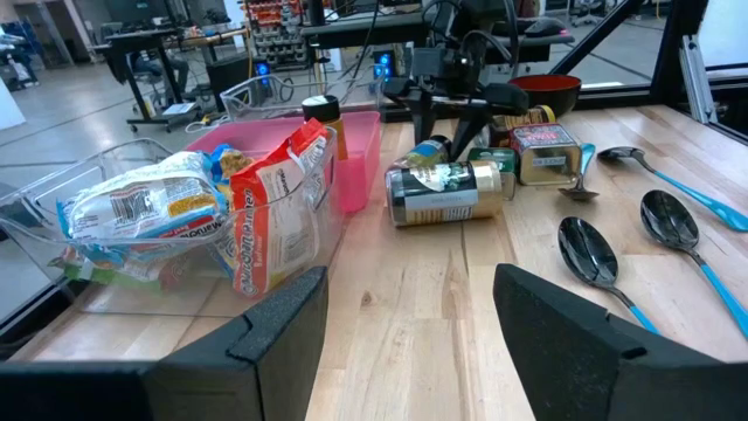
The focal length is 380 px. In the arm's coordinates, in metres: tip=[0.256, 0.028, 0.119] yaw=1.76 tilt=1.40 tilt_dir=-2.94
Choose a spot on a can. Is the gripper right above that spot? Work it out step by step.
Can: at (445, 192)
Where the gripper would land: below the image
Offset right in the image ≈ 0.045 m
Offset up in the image ≈ 0.245 m
Image right, in the arm's axes = (cos(yaw), sin(yaw)) = (cos(1.76), sin(1.76)) = (-0.188, 0.982)
Image up, in the arm's axes = (-sin(yaw), cos(yaw)) = (-0.982, -0.188)
Move = offset right × image right + offset up × image up = 0.045 × (-0.188, 0.982) + 0.245 × (-0.982, -0.188) = (-0.249, -0.002) m
Goal = tip + move = (0.256, 0.028) + (-0.249, -0.002) = (0.007, 0.026) m
Length of the move = √((-0.249)² + (-0.002)²) = 0.249 m
Lined up (within 0.02 m)? 0.249 ≥ 0.02, so no
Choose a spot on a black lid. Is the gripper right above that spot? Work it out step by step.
Black lid: at (320, 105)
Where the gripper would land: below the image
Offset right in the image ≈ -0.081 m
Offset up in the image ≈ 0.366 m
Image right, in the arm's axes = (cos(yaw), sin(yaw)) = (cos(1.76), sin(1.76)) = (-0.188, 0.982)
Image up, in the arm's axes = (-sin(yaw), cos(yaw)) = (-0.982, -0.188)
Move = offset right × image right + offset up × image up = -0.081 × (-0.188, 0.982) + 0.366 × (-0.982, -0.188) = (-0.344, -0.148) m
Goal = tip + move = (0.256, 0.028) + (-0.344, -0.148) = (-0.088, -0.120) m
Length of the move = √((-0.344)² + (-0.148)²) = 0.374 m
Lined up (within 0.02 m)? 0.374 ≥ 0.02, so no
